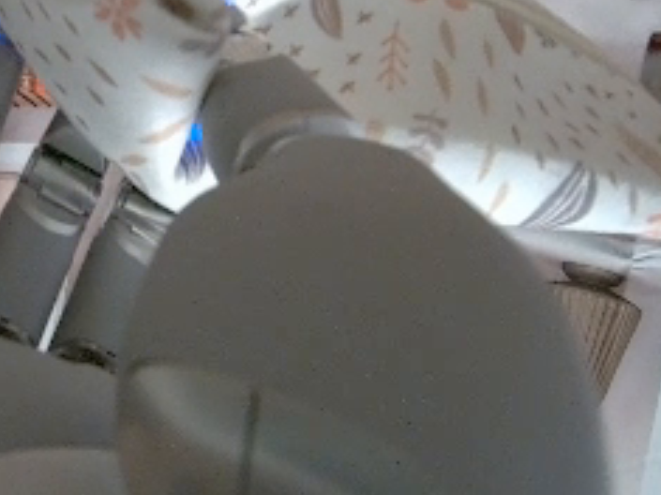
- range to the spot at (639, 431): 633mm
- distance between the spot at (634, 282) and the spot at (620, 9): 199mm
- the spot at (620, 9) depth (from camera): 592mm
